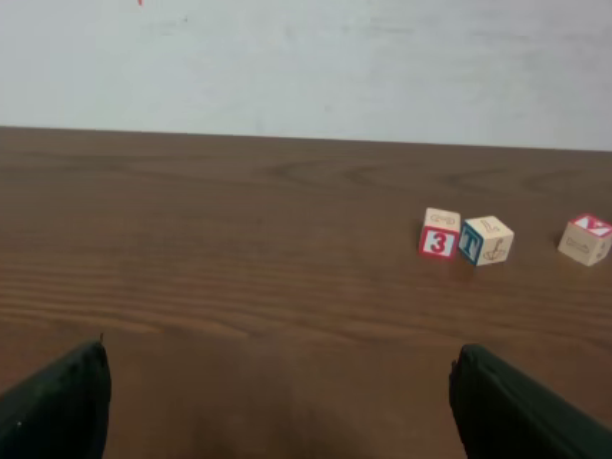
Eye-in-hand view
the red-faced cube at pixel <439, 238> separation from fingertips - 33.0 centimetres
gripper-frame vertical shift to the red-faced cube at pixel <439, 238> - 12.9 centimetres down
